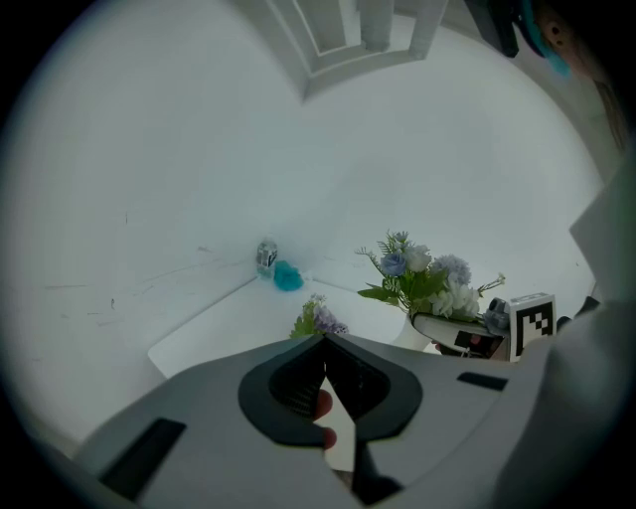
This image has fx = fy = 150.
[request] Estimate depth: the spot at pixel (196, 296). Measure in cm. Leave out the unit.
[reply] 32.7
[request] Between the spot at pixel (239, 181) and the spot at pixel (350, 305), which is nearer the lens?
[reply] spot at pixel (239, 181)
[request] The spot at pixel (360, 254) or the spot at pixel (196, 233): which one is farther away from the camera?
[reply] spot at pixel (360, 254)
[request] Depth of the spot at pixel (410, 142) minus depth of the spot at pixel (188, 244) (cm)? Leave out the unit.
[reply] 18.1
[request] Quick check: how far is the spot at pixel (239, 181) from the spot at pixel (360, 254) (cm)? Leave out the unit.
[reply] 51.3
